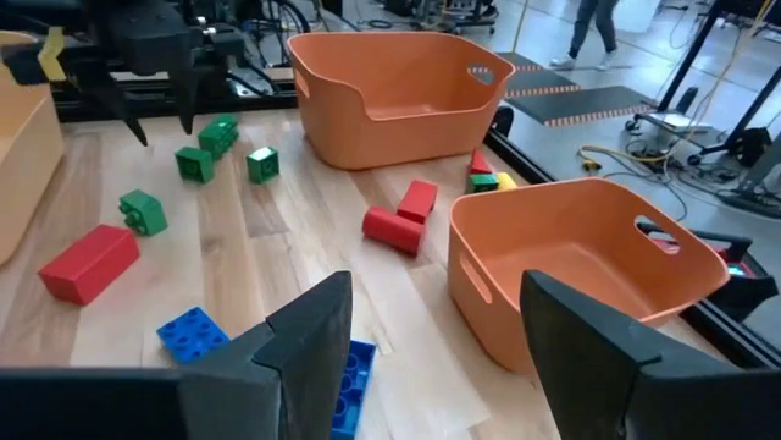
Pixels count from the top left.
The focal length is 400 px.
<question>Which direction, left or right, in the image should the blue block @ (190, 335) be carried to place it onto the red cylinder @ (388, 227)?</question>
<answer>right</answer>
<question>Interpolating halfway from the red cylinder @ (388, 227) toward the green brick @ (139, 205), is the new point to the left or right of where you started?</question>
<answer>left</answer>
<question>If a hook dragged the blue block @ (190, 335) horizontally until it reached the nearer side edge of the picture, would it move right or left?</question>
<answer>left</answer>
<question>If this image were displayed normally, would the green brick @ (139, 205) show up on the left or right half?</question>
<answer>left</answer>
